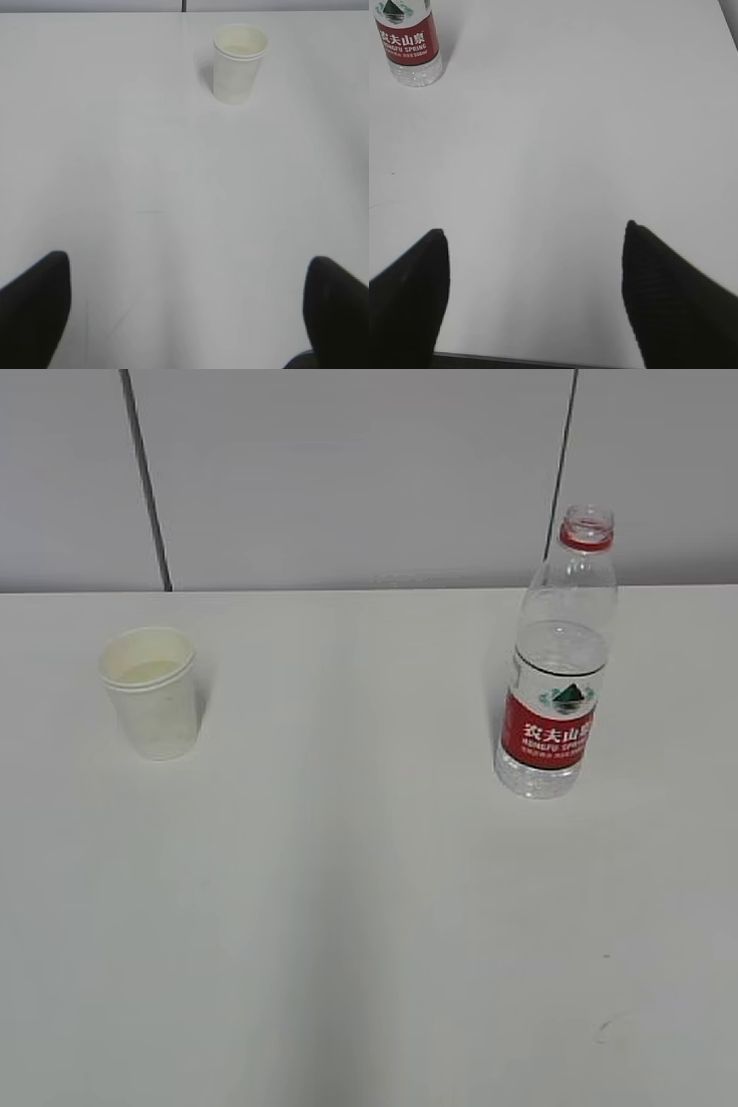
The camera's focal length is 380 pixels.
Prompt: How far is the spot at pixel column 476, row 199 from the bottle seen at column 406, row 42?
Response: 0.202 meters

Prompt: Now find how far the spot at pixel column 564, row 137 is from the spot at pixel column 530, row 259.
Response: 0.158 meters

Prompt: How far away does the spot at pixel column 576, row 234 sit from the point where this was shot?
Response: 0.375 meters

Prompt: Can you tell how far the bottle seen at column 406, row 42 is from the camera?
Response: 0.422 meters

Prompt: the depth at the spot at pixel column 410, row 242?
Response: 0.353 meters

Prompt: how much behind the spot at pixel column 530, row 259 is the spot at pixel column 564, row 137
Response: 0.089 meters

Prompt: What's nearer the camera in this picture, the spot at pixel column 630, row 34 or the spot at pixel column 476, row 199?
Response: The spot at pixel column 476, row 199

